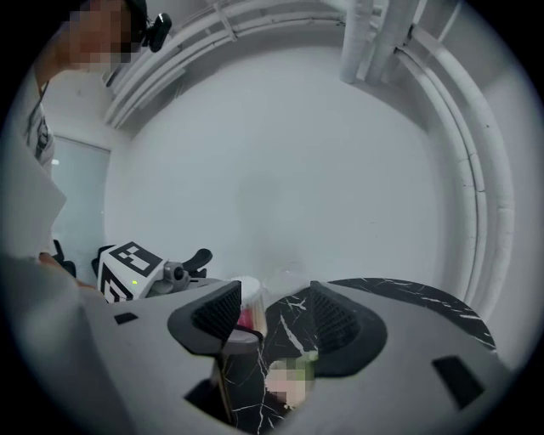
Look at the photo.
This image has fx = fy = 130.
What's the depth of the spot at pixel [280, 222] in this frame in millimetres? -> About 714 millimetres
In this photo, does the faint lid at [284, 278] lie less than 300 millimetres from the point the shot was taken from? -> No
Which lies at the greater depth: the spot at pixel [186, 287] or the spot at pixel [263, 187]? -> The spot at pixel [263, 187]
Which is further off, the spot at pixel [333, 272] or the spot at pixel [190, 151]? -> The spot at pixel [190, 151]
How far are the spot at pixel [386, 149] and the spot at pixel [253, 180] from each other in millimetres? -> About 830 millimetres
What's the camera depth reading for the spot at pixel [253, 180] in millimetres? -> About 736 millimetres
